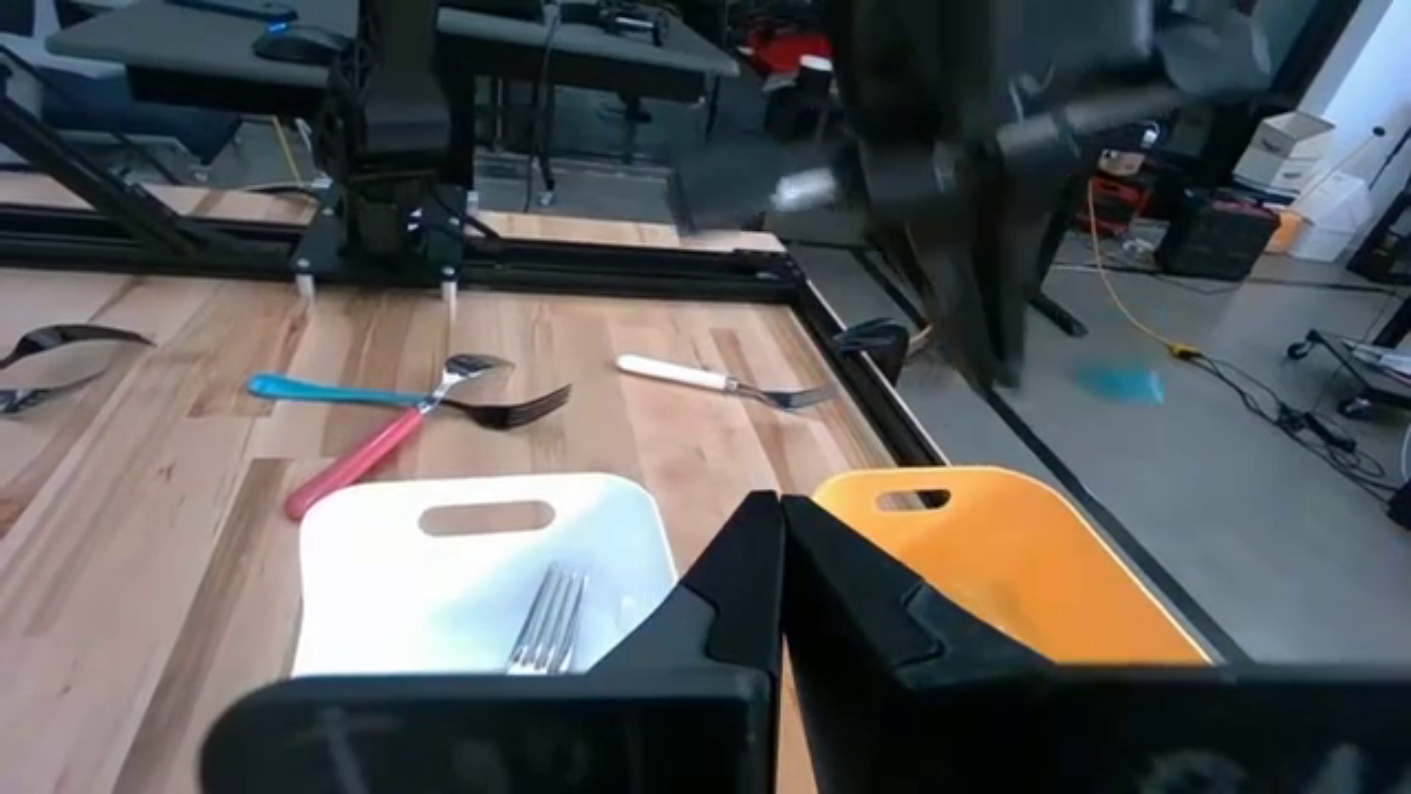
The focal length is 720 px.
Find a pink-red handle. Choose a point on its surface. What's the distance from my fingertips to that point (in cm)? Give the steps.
Where the fingertips would meet: at (788, 521), depth ≈ 10.9 cm
Pink-red handle: at (364, 455), depth ≈ 41.2 cm
Ahead = object depth − fingertip depth = 41.2 − 10.9 = 30.3 cm
Right of the fingertips ≈ -21.5 cm
Down from the fingertips ≈ 1.4 cm
Distance = √(ahead² + right² + down²) = √(30.3² + (-21.5)² + 1.4²) = 37.2 cm
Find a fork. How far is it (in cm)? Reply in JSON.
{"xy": [664, 371], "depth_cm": 54.8}
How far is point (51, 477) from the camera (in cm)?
36.6
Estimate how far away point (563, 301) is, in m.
0.625
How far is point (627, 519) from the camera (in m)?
0.321
